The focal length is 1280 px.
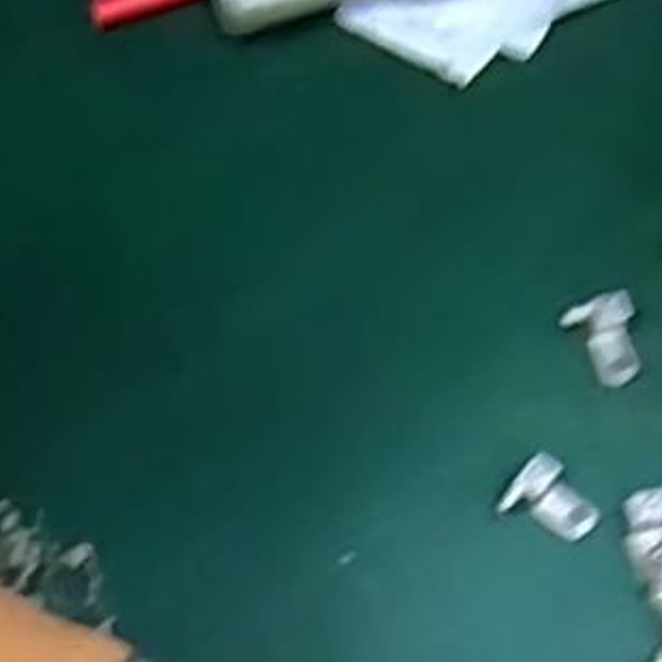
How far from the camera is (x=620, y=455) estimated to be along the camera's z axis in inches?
14.10

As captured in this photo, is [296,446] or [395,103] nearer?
[296,446]

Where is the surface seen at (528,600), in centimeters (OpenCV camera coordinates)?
(5.2, 7.2, 33.9)

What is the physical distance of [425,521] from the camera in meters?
0.347

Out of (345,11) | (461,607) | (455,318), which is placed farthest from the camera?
(345,11)

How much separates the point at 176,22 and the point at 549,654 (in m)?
0.230

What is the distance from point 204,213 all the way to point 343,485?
0.333ft

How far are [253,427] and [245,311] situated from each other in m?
0.038

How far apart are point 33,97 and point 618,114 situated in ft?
0.618

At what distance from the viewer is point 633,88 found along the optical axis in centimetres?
41.5

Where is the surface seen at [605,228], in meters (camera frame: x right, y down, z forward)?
(0.084, -0.031, 0.393)

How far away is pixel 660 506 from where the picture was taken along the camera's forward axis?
1.112ft

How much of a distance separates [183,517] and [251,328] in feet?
0.203

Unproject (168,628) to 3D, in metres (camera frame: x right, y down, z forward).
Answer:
(-0.043, 0.079, 0.334)

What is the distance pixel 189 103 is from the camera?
409 mm

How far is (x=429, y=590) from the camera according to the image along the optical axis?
33.8 centimetres

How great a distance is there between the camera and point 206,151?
405 mm

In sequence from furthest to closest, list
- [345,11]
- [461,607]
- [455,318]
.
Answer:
[345,11] → [455,318] → [461,607]

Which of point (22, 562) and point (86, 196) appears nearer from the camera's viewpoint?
point (22, 562)

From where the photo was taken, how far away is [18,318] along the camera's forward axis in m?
0.388

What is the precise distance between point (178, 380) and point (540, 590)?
0.119m

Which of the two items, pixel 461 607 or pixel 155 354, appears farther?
pixel 155 354

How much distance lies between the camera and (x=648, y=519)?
339mm
